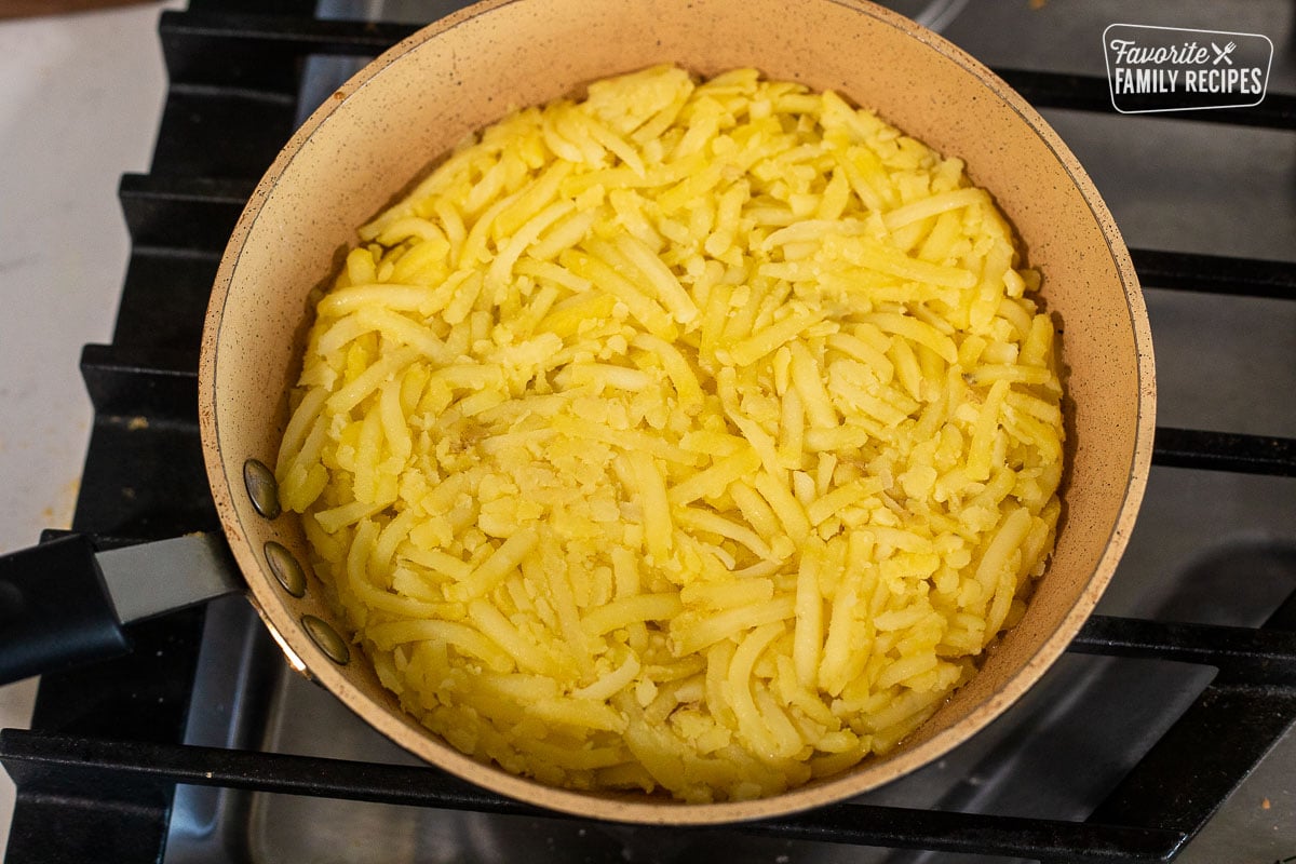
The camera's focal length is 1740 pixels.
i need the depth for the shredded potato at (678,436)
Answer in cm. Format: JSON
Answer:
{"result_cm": 38.5}
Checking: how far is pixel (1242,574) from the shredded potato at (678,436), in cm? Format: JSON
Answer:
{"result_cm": 15.2}
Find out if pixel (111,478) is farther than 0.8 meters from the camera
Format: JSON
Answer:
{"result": false}
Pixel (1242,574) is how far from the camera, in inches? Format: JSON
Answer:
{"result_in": 17.0}
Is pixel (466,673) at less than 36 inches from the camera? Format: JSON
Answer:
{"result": true}
